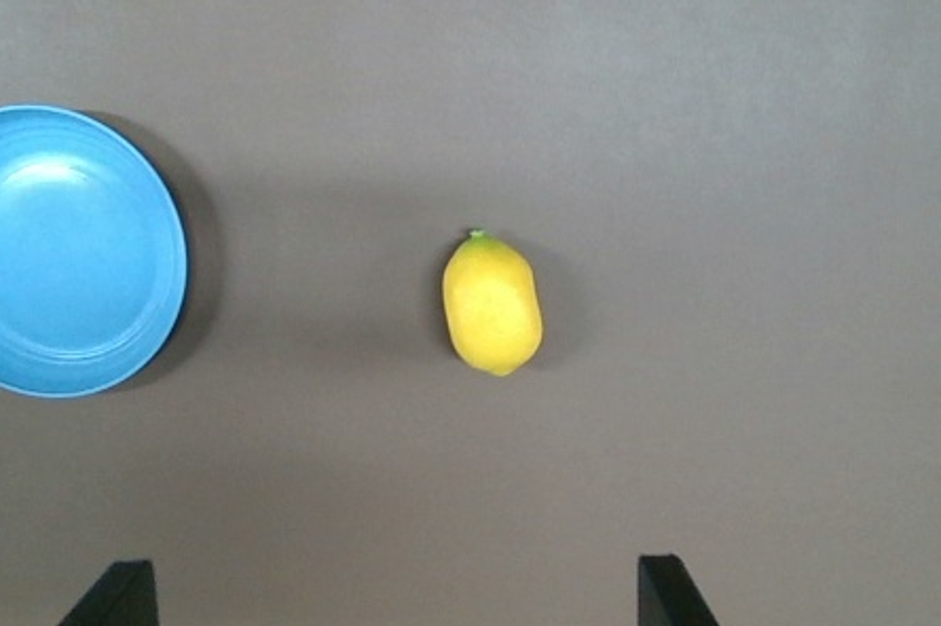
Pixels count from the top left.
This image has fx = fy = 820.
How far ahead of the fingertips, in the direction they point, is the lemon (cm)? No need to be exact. ~33 cm.
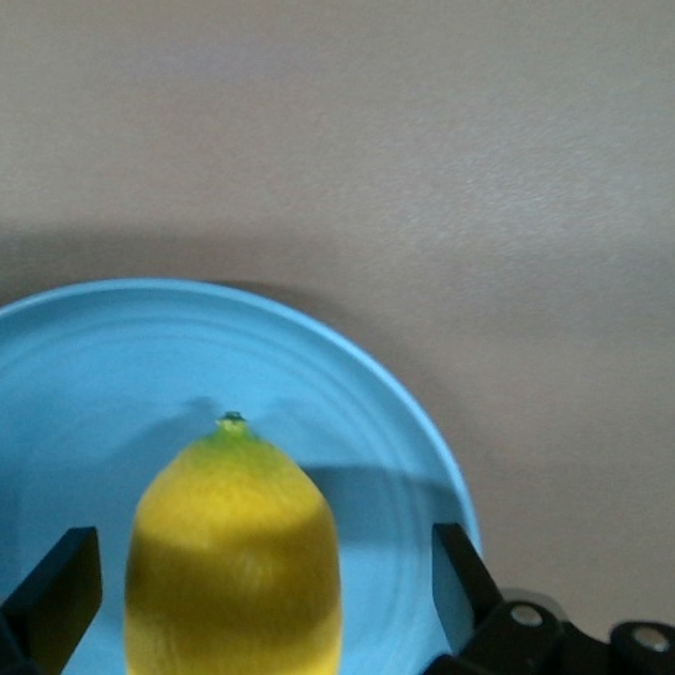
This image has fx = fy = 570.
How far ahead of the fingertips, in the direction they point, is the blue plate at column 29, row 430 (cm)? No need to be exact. ~1 cm.
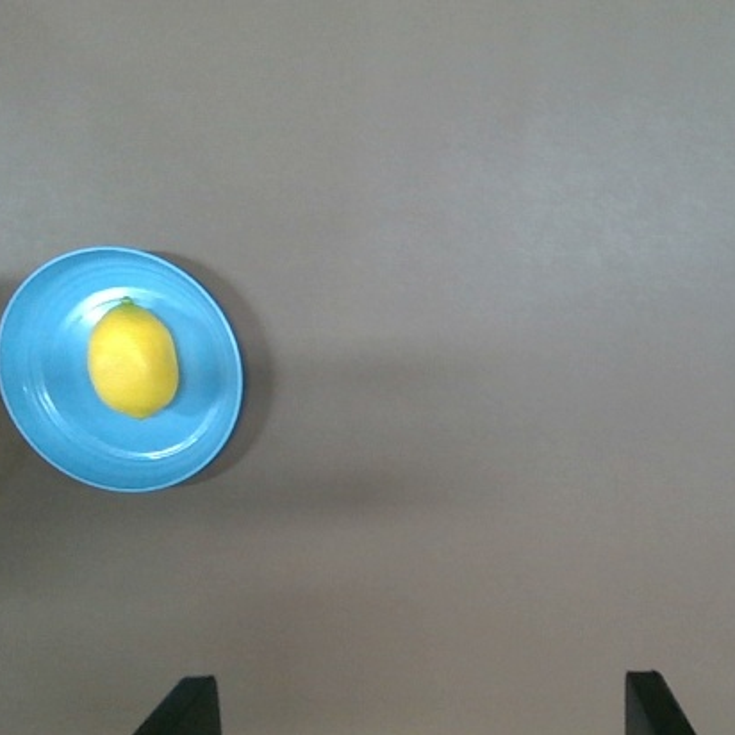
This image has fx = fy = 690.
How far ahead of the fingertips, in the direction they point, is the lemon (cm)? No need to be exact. ~36 cm.
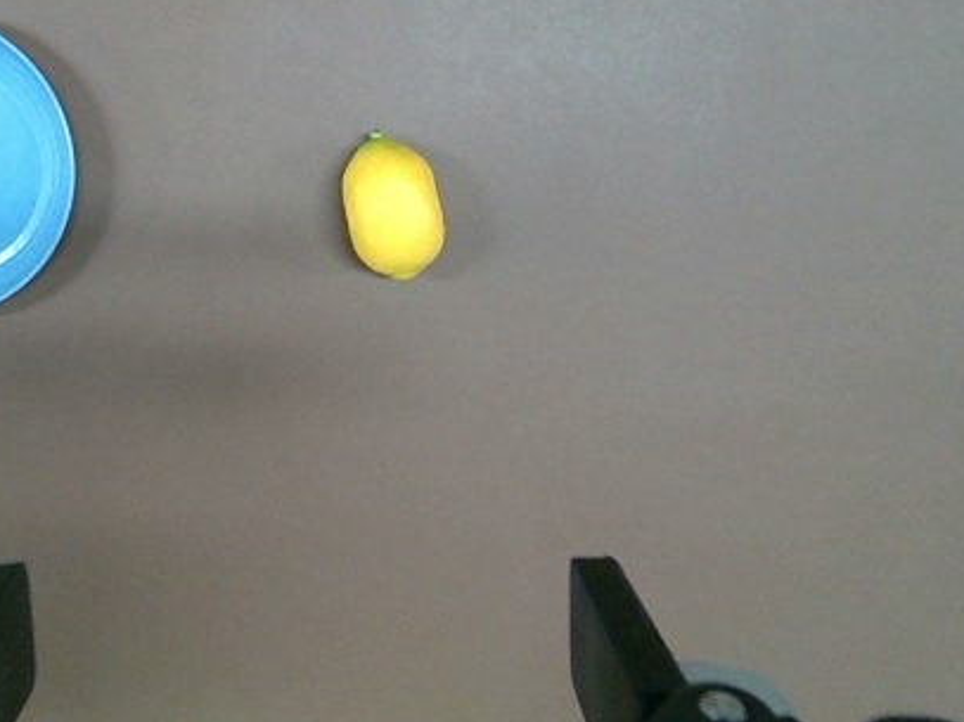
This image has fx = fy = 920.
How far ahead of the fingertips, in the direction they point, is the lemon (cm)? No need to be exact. ~38 cm.
